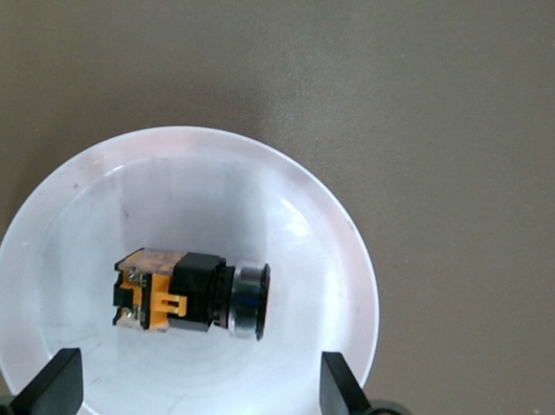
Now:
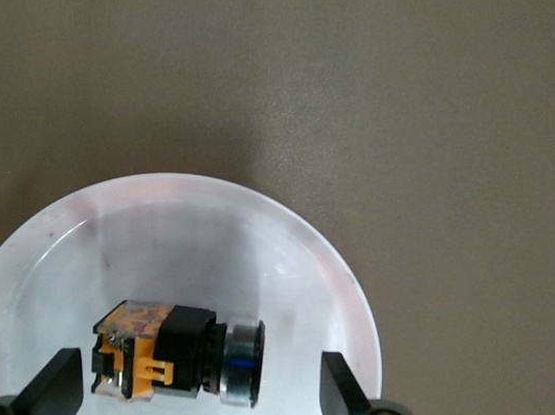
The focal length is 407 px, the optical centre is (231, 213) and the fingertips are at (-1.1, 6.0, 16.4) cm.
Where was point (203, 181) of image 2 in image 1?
[215, 135]
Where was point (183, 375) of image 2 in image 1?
[196, 309]
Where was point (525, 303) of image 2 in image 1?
[518, 256]
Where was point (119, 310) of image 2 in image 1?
[138, 254]
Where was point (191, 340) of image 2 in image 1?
[202, 277]
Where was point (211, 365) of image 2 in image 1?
[220, 300]
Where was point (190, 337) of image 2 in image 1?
[201, 274]
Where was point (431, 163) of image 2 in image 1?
[429, 122]
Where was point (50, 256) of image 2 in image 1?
[75, 206]
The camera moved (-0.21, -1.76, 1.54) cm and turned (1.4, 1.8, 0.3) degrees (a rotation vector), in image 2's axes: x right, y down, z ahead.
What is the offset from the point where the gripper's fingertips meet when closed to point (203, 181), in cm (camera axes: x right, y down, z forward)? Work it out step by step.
In image 1: (215, 135)
Lens distortion: small
With the camera's turn undone = (215, 135) rotated by (-1.4, -1.8, -0.3) degrees = (202, 145)
Disparity in y = 145 - 181 = -36 px
Pixels from centre = 145 - 213 = -68 px
Depth = (focal length * move down - pixels from centre * move ahead) / disparity = (407 * (-1.76) - (-68) * 1.54) / (-36) = (-716.32 - (-104.72)) / (-36) = -611.6 / (-36) = 17.0 cm
Right of the camera = (x - centre x) * depth / focal length = (203 - 231) * 17.0 / 407 = -1.2 cm
Down from the camera = (y - centre y) * depth / focal length = (181 - 213) * 17.0 / 407 = -1.3 cm
Offset = (right, down, depth) - fingertips = (-1.2, -1.3, 17.0) - (-1.1, 6.0, 16.4) = (-0.1, -7.3, 0.6) cm
Would closing now pinch that exact spot? no
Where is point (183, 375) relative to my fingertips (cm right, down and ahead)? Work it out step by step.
In image 1: (196, 309)
Lens distortion: small
With the camera's turn undone = (196, 309) rotated by (-1.4, -1.8, -0.3) degrees = (183, 320)
Disparity in y = 320 - 375 = -55 px
Pixels from centre = 320 - 213 = 107 px
Depth = (focal length * move down - pixels from centre * move ahead) / disparity = (407 * (-1.76) - 107 * 1.54) / (-55) = (-716.32 - 164.78) / (-55) = -881.1 / (-55) = 16.0 cm
Right of the camera = (x - centre x) * depth / focal length = (183 - 231) * 16.0 / 407 = -1.9 cm
Down from the camera = (y - centre y) * depth / focal length = (375 - 213) * 16.0 / 407 = 6.4 cm
Offset = (right, down, depth) - fingertips = (-1.9, 6.4, 16.0) - (-1.1, 6.0, 16.4) = (-0.8, 0.4, -0.4) cm
Would closing now pinch that exact spot? yes
